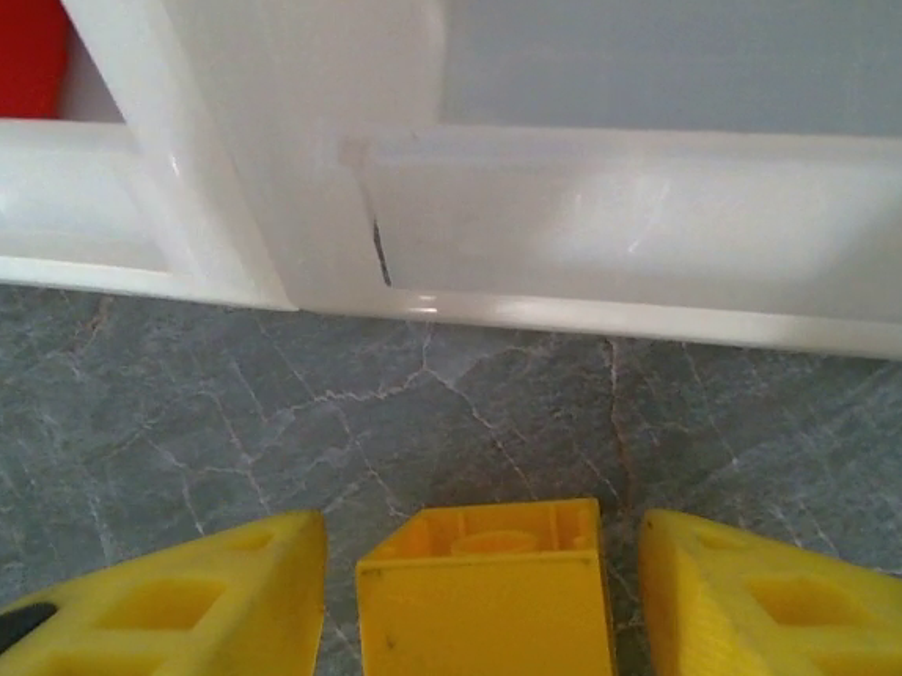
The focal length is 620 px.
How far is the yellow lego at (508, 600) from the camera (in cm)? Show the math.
Actual span ≈ 3.2 cm
Endpoints: (359, 610), (607, 594)
Apparent span = √((607 - 359)² + (610 - 594)²) = 249 px
Depth = focal length · actual span / apparent span = 620 · 3.2 / 249 = 8.0 cm
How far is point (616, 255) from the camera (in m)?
0.070
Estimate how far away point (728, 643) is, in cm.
6.2
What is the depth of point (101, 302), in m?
0.128
